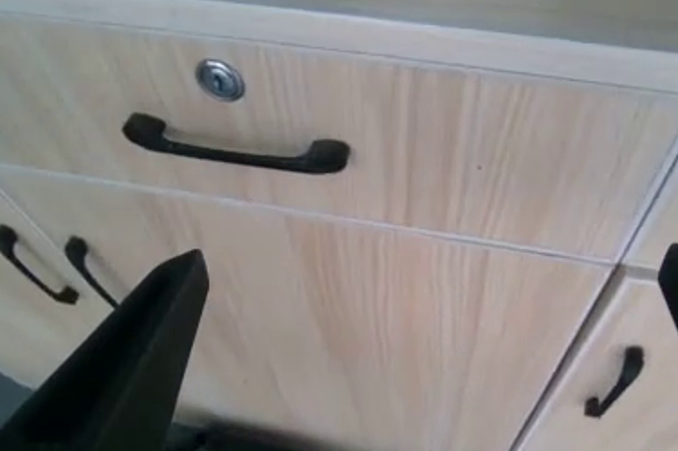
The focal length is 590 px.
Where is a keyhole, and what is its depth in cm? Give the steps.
Location: (219, 78)
Edges: (197, 66), (245, 94)
Size in pixels = sqrt((245 - 197)^2 + (94 - 66)^2) = 56 px
Actual size ≈ 2.5 cm
Depth = focal length * actual size / size in pixels = 590 * 2.5 / 56 = 26.3 cm
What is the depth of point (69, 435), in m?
0.078
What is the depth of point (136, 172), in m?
0.364
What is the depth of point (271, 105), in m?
0.291
